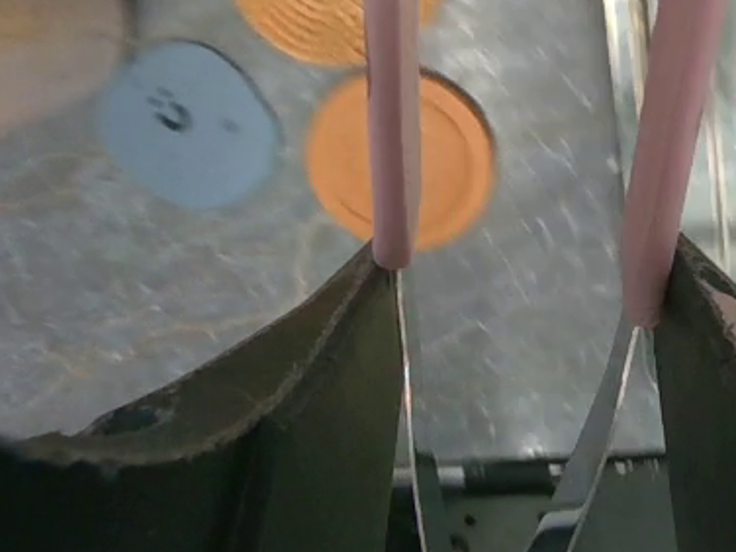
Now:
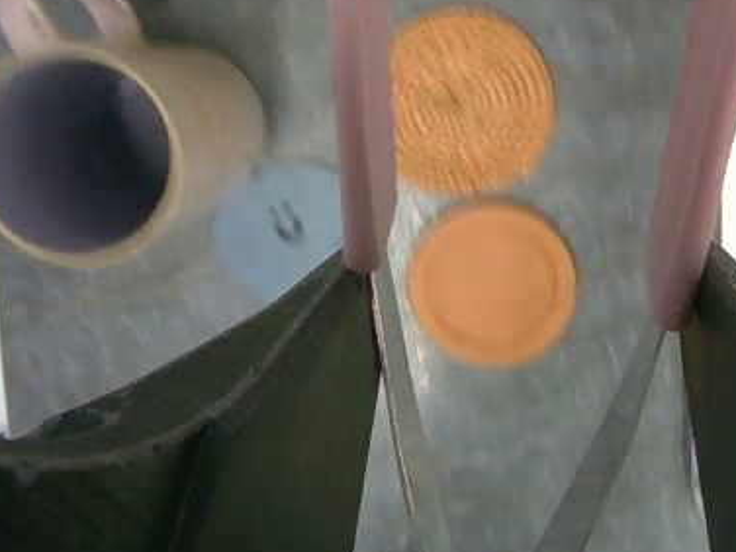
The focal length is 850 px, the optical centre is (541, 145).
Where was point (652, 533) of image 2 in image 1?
[610, 415]
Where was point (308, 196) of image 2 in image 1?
[190, 83]
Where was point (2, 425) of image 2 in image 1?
out of view
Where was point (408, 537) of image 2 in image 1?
hidden
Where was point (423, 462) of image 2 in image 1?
hidden
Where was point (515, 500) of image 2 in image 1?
[459, 386]
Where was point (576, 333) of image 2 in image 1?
[501, 210]
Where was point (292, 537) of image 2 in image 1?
on the gripper
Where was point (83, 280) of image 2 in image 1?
out of view
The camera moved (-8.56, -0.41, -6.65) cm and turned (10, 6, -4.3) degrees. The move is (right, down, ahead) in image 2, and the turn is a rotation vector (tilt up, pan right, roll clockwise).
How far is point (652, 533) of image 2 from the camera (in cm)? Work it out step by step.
Match in image 1: (610, 415)
Lens distortion: small
With the camera's turn undone = (610, 415) rotated by (-10, -6, 4.3) degrees = (495, 591)
Shift in x = 495 - 652 = -157 px
Pixels from centre = 495 - 541 = -46 px
Depth = (focal length × move right - pixels from centre × move ahead) / shift = (850 × (-8.56) - (-46) × (-6.65)) / (-157) = (-7276 - 305.9) / (-157) = -7581.9 / (-157) = 48.3 cm
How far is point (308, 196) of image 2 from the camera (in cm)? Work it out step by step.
Match in image 1: (190, 83)
Lens distortion: small
With the camera's turn undone = (190, 83) rotated by (-10, -6, 4.3) degrees = (81, 201)
Shift in x = 81 - 308 = -227 px
Pixels from centre = 81 - 541 = -460 px
Depth = (focal length × move right - pixels from centre × move ahead) / shift = (850 × (-8.56) - (-460) × (-6.65)) / (-227) = (-7276 - 3059) / (-227) = -10335 / (-227) = 45.5 cm
